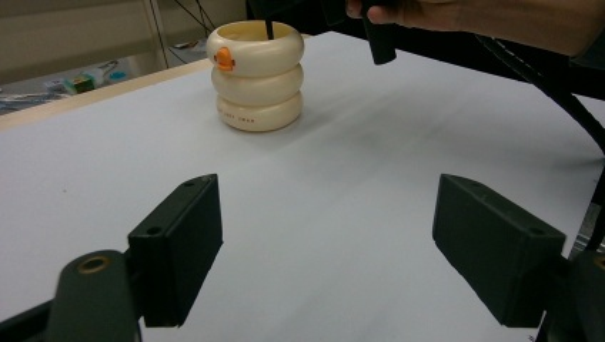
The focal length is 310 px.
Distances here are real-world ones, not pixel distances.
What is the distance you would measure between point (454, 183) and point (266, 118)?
26.5cm

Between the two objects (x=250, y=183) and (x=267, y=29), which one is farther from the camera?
(x=267, y=29)

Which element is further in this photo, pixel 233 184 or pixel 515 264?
pixel 233 184

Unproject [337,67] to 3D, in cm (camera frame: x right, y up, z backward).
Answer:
(5.8, 17.2, -51.2)

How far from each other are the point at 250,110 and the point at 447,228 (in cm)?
26.7

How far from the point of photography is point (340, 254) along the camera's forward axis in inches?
9.02

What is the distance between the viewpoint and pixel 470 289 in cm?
20.8

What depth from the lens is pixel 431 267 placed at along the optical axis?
0.729 ft

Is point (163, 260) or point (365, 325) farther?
point (365, 325)

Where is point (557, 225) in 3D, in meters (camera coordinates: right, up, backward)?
(0.211, -0.045, -0.255)

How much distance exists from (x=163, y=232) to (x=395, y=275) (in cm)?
18.8

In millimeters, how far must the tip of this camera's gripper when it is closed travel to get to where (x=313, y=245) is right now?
131

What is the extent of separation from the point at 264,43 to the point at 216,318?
23.7 centimetres

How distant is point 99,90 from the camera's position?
1.580 ft

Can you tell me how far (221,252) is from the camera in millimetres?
227

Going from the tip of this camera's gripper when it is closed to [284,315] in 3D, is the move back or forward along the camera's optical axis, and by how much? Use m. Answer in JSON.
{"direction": "forward", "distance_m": 0.079}

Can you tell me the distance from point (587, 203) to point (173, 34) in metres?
1.738

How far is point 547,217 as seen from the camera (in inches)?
10.31

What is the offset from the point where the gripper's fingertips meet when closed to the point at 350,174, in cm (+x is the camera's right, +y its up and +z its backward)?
(3.7, 0.4, -18.7)

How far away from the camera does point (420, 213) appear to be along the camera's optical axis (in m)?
0.263

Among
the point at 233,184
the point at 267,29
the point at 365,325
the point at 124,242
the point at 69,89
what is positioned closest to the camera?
the point at 365,325

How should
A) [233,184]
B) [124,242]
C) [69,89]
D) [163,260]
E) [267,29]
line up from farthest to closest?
[69,89], [267,29], [233,184], [124,242], [163,260]

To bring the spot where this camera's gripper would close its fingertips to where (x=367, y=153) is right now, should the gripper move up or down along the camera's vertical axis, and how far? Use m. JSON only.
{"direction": "up", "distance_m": 0.027}

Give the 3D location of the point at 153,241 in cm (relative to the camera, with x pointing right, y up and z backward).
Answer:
(-3.1, -1.5, -6.5)

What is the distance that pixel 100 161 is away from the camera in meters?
0.307

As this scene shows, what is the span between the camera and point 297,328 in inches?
7.36

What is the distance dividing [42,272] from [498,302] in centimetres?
26.6
